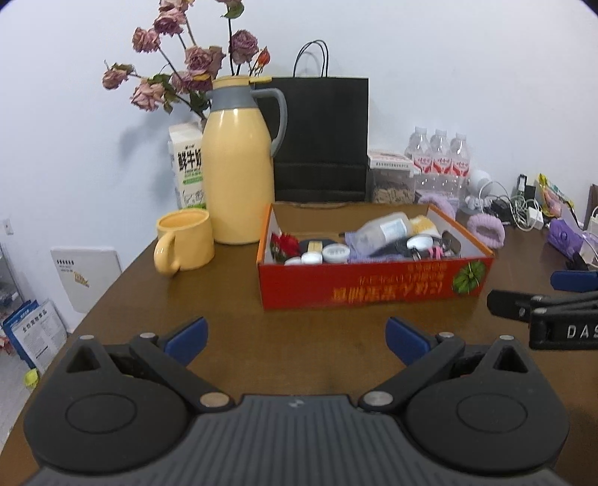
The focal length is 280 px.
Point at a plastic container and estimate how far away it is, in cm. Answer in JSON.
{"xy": [381, 231], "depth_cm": 39.1}
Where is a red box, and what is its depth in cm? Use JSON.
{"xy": [350, 284], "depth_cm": 33.1}
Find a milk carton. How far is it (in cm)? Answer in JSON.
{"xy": [185, 135], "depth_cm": 53.1}
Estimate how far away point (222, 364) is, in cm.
27.1
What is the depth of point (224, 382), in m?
0.249
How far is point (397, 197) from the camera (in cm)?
61.0
